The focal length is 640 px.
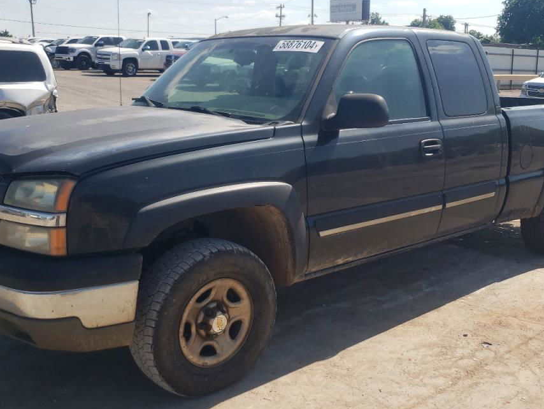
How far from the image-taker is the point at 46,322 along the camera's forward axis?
2.83 metres

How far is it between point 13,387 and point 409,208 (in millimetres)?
2618

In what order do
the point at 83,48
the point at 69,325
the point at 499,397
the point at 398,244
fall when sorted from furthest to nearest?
1. the point at 83,48
2. the point at 398,244
3. the point at 499,397
4. the point at 69,325

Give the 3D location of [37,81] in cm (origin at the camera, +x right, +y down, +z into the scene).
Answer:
(-360, -188, 996)

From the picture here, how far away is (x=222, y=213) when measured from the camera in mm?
3614

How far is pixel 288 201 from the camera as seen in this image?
11.6ft

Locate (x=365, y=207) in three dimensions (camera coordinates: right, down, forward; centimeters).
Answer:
(59, 2, 401)

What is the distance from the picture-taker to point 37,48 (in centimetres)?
1018

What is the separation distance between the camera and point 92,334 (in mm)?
2939

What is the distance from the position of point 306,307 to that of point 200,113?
1627 mm

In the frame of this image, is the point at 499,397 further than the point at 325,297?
No

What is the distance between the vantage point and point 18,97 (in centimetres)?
963

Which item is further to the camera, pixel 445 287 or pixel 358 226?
pixel 445 287

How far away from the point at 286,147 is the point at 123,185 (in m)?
1.01

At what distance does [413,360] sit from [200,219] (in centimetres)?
154

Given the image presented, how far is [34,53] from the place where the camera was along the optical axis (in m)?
10.0

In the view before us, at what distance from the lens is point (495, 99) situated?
500 centimetres

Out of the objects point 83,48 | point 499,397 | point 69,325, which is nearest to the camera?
point 69,325

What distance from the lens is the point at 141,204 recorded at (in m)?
2.97

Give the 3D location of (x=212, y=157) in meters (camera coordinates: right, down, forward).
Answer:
(-0.30, -0.24, 3.26)

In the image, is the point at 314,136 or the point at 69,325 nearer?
the point at 69,325

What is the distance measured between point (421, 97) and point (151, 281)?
93.7 inches

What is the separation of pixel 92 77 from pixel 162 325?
3042 centimetres
